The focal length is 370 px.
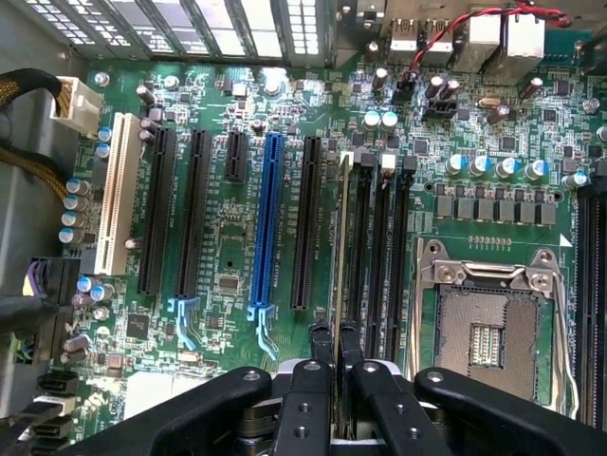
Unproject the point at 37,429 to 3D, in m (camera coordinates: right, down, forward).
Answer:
(-0.138, 0.103, 0.193)

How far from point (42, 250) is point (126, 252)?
0.149 feet

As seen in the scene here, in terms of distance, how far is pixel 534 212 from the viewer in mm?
188

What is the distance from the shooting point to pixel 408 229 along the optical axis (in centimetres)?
19.7

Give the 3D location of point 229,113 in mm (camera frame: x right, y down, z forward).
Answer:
(-42, -67, 210)

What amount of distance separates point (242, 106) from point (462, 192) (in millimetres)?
129

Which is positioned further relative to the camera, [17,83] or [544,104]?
[544,104]

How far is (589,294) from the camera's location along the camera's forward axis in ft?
0.611

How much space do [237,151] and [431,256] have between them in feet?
0.378

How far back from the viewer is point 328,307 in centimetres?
19.6

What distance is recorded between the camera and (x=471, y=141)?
199 mm

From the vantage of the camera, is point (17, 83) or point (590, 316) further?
point (590, 316)

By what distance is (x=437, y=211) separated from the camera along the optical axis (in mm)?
193

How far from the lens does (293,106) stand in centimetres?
20.8

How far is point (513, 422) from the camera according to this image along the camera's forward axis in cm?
7.9

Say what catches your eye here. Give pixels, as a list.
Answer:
- ram (339, 247)

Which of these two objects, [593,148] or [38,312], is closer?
[38,312]

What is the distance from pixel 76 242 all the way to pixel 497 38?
0.240m
